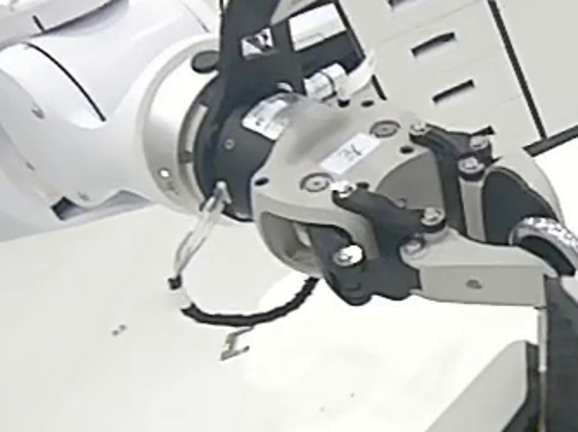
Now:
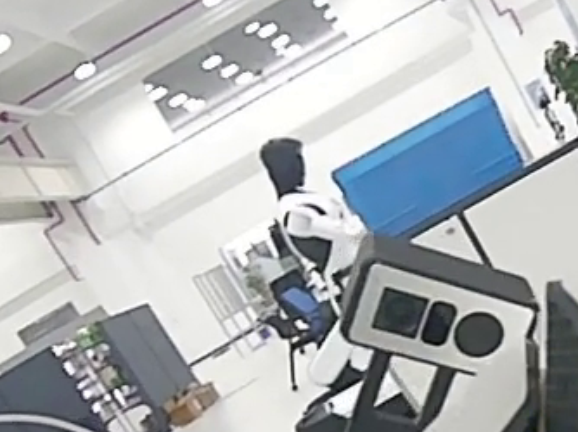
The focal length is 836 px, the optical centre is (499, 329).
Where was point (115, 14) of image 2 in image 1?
out of view
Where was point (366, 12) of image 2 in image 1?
out of view
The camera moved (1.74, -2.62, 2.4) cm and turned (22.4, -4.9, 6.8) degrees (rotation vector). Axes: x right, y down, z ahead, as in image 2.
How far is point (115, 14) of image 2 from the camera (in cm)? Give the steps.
Match in image 1: out of view, so can't triangulate
Depth ≈ 663.8 cm
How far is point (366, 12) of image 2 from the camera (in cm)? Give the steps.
Match in image 1: out of view, so can't triangulate
Depth ≈ 698.7 cm
